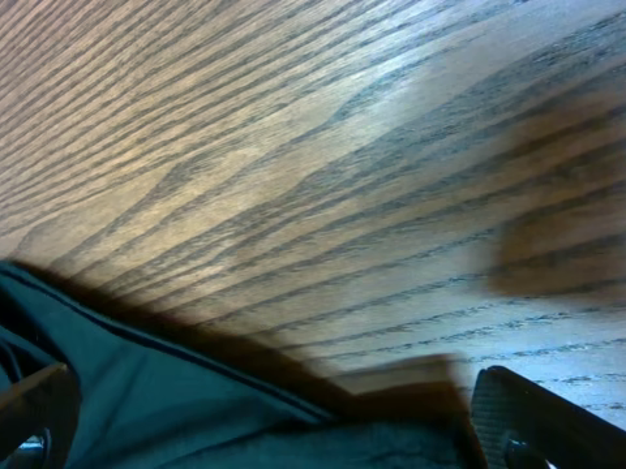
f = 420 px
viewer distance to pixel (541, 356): 119 mm
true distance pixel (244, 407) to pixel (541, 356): 107 mm
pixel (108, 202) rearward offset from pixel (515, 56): 66 mm
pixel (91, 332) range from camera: 189 mm
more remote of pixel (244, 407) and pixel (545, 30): Pixel (244, 407)
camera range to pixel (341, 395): 149 mm
